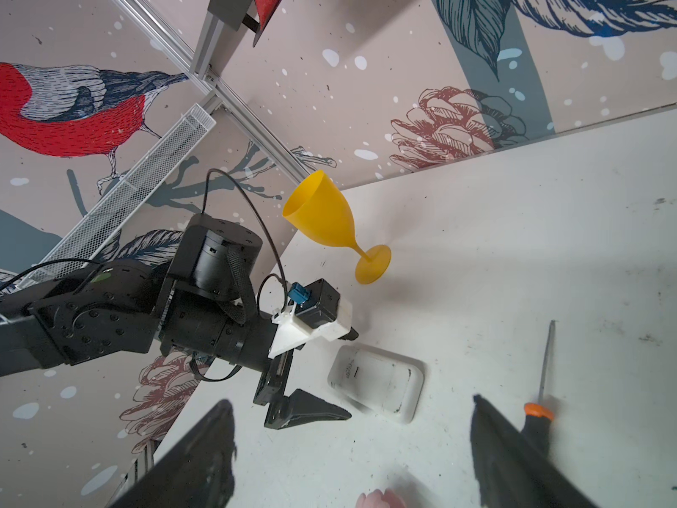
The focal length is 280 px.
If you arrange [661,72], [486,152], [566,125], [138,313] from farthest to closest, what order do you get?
[486,152] > [566,125] > [661,72] > [138,313]

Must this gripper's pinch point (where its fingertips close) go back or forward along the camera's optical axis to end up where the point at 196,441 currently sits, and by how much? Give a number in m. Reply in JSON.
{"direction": "back", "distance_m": 0.019}

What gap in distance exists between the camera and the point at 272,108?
716 mm

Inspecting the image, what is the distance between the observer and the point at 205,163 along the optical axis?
0.747 m

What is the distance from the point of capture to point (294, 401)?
27.7 cm

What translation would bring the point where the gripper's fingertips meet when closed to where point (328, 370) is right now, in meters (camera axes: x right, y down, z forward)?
(-0.017, 0.107, 0.319)

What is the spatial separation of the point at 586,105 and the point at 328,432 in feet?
1.652

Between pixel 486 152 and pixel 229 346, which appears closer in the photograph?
pixel 229 346

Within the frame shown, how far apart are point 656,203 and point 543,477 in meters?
0.310

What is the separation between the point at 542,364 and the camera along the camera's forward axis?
235mm

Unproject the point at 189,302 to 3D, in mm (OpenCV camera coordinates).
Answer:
(-145, 44, 288)

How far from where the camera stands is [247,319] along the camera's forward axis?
0.297m

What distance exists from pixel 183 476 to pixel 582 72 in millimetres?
488

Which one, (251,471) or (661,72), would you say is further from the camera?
(251,471)

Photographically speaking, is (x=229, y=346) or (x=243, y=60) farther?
(x=243, y=60)

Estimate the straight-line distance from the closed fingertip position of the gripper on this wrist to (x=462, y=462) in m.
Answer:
0.209

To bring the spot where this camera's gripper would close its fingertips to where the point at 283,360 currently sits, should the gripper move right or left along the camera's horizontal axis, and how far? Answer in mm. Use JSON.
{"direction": "left", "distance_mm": 59}

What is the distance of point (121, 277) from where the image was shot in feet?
0.907

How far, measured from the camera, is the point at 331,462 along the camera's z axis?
0.326 meters

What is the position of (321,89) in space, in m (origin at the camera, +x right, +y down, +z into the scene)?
(-0.032, -0.315, 0.580)

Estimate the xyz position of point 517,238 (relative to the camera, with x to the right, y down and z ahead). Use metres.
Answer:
(0.206, -0.017, 0.316)

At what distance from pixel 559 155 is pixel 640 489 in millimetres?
317

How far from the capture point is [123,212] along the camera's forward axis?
625mm

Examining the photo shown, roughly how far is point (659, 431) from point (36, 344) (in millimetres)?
455

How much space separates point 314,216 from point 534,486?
0.342 meters

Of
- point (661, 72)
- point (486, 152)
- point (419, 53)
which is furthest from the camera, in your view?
point (486, 152)

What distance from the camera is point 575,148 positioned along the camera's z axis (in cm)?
32.7
